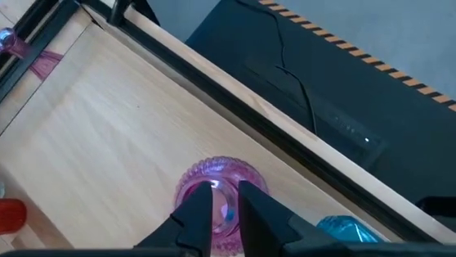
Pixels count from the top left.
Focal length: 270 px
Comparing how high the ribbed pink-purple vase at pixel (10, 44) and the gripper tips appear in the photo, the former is higher.
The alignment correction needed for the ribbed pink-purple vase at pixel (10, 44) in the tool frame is 26.1 centimetres to the left and 6.1 centimetres up.
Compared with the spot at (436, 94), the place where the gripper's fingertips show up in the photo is lower.
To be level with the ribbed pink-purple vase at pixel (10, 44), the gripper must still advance 27.4 centimetres.
